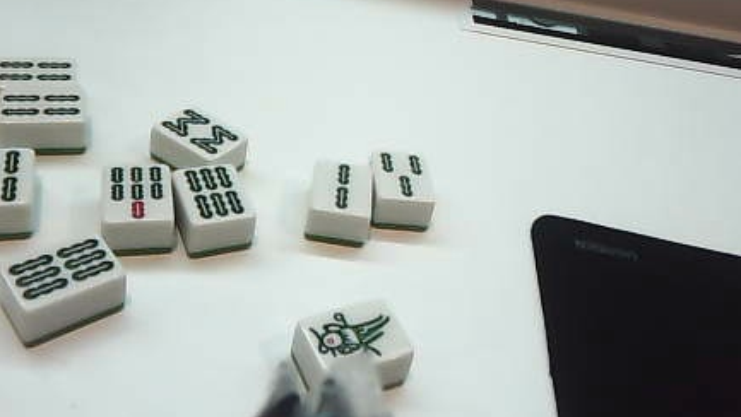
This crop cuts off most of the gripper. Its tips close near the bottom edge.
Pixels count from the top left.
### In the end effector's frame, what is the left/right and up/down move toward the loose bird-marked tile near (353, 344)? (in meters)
The gripper should go 0.005 meters left and 0.170 meters down.

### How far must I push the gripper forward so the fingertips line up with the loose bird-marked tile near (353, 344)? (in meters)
I'd say 0.172 meters.

